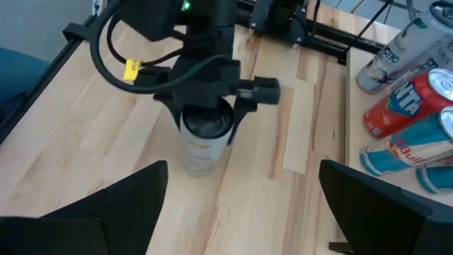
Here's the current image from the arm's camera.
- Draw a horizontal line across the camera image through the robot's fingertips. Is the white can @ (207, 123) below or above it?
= Above
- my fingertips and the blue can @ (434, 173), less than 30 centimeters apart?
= Nope
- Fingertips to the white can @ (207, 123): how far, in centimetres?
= 17.1
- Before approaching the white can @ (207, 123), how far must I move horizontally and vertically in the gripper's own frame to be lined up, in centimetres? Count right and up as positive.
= [-3.2, -3.6]
